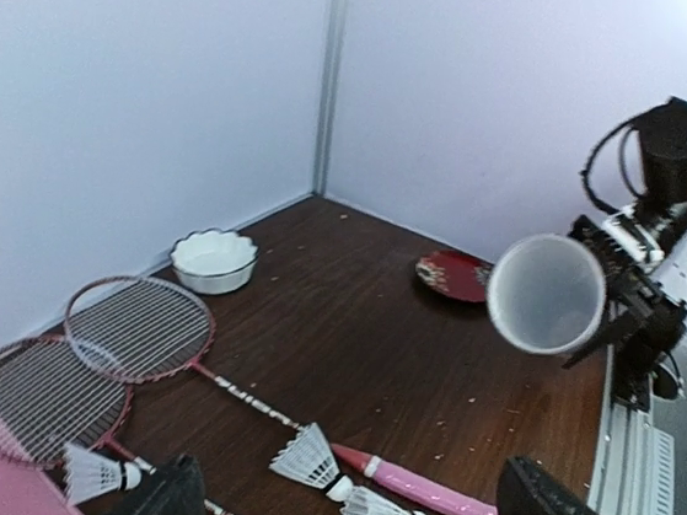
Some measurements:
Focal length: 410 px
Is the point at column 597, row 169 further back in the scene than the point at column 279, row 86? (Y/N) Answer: N
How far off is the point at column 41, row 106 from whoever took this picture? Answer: 41.0 cm
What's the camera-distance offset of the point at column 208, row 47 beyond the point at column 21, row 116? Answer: 21.3 cm
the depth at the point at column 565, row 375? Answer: 53.6 cm
